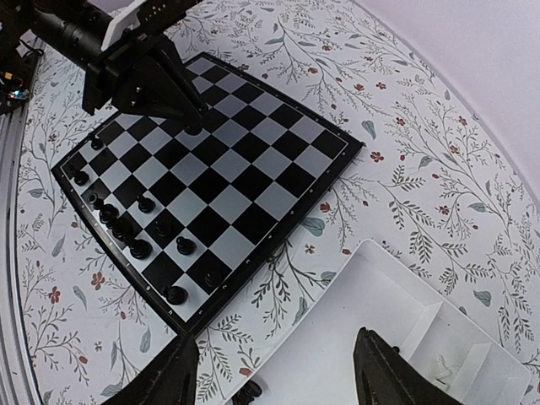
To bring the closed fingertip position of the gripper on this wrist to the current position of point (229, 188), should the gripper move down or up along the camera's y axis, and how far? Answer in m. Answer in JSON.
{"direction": "up", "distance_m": 0.065}

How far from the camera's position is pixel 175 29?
45.6 cm

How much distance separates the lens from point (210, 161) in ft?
0.997

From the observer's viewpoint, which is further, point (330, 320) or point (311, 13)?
point (311, 13)

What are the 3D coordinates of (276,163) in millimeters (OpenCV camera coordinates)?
(5, -40, 305)

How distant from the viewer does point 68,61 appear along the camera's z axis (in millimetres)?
427

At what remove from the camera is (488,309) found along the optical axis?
251 mm

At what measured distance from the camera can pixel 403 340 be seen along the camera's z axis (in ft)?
0.782

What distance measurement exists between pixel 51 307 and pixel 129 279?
0.378 ft

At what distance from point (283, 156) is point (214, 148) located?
0.252ft

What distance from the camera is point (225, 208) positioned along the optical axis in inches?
11.03

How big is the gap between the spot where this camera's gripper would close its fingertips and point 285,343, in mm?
166

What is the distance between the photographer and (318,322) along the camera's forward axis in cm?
24.8

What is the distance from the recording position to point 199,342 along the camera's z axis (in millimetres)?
238

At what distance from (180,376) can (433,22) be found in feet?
2.002

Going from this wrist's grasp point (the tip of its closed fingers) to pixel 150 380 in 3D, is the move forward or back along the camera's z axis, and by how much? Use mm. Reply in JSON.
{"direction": "back", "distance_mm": 31}

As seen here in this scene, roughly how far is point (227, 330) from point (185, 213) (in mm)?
120

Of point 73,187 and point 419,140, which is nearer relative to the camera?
point 73,187

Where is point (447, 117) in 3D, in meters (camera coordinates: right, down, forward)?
(0.273, -0.128, 0.376)

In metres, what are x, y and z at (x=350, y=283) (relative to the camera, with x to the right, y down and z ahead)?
(0.077, 0.080, 0.266)

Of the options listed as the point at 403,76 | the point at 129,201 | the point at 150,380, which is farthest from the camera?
the point at 403,76

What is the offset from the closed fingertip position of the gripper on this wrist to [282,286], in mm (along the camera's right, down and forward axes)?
(9, 29, 171)

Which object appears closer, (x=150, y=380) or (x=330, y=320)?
(x=150, y=380)

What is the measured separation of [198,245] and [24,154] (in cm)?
33.8

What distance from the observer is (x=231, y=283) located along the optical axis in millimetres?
248

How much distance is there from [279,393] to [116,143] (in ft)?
1.072

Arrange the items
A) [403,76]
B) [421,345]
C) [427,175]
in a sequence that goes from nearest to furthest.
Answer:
1. [421,345]
2. [427,175]
3. [403,76]
